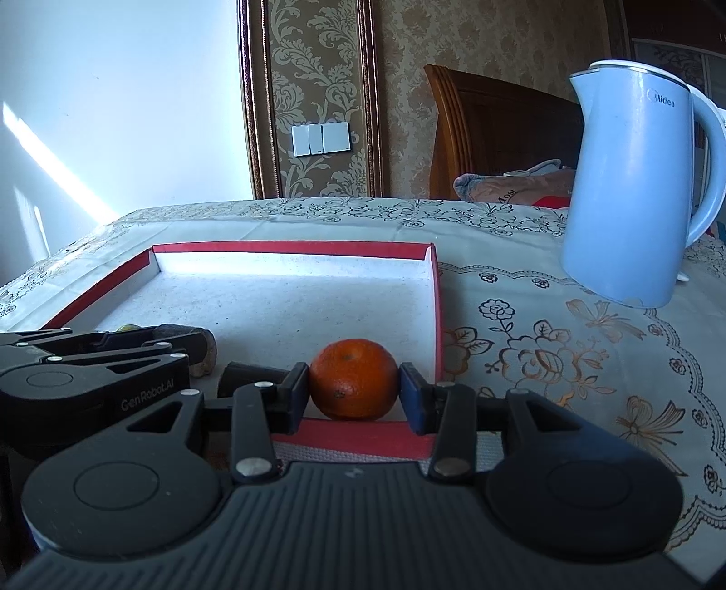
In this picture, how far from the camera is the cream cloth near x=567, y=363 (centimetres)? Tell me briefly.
In camera coordinates, the cream cloth near x=567, y=363 has a depth of 19.4 cm.
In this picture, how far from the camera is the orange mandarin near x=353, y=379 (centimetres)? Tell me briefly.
In camera coordinates, the orange mandarin near x=353, y=379 has a depth of 12.6 cm.
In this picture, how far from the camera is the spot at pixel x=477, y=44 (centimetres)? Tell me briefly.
In camera coordinates, the spot at pixel x=477, y=44 has a depth of 105.4 cm.
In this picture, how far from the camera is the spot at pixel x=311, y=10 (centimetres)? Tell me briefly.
In camera coordinates, the spot at pixel x=311, y=10 has a depth of 72.5 cm.
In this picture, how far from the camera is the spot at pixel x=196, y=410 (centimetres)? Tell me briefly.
In camera coordinates, the spot at pixel x=196, y=410 has a depth of 7.5 cm.
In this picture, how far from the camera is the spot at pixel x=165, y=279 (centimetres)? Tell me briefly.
In camera coordinates, the spot at pixel x=165, y=279 has a depth of 34.3 cm.
